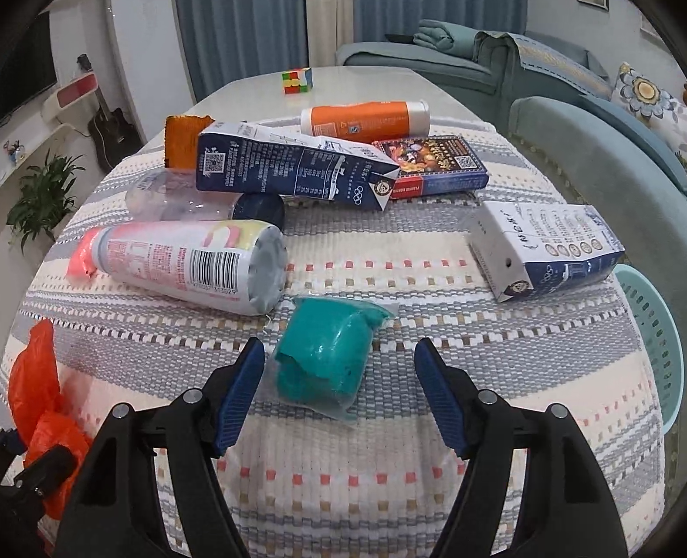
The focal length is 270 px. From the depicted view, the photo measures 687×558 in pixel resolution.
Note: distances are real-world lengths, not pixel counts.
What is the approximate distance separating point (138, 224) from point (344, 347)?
0.157 metres

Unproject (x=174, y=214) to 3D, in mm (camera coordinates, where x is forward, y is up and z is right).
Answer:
(160, 46, -120)

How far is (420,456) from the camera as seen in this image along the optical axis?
0.331 ft

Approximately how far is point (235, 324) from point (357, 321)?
0.251 ft

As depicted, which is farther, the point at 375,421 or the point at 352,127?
the point at 352,127

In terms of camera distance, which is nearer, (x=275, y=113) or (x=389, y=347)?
(x=389, y=347)

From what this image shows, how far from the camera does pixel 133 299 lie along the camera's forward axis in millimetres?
161

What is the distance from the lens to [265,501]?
89mm

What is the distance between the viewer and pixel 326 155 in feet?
0.506

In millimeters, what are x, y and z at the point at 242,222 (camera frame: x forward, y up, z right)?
(128, 29, -51)

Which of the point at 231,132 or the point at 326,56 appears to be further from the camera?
the point at 326,56

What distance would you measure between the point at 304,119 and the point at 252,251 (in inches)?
6.74

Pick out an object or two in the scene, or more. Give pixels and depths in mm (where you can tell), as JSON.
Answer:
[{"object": "pale green plastic basket", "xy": [652, 343]}, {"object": "dark blue cap", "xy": [259, 209], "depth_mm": 156}, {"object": "orange crinkled snack wrapper", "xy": [184, 138], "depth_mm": 191}, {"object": "long dark blue milk carton", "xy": [295, 169], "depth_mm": 157}, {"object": "crumpled orange plastic bag", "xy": [35, 387]}]

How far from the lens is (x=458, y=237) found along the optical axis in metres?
0.185

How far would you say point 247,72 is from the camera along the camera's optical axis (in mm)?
1542

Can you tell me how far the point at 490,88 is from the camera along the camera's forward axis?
860 millimetres

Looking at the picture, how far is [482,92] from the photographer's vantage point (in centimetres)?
88.5

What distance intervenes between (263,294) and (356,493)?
0.353 ft
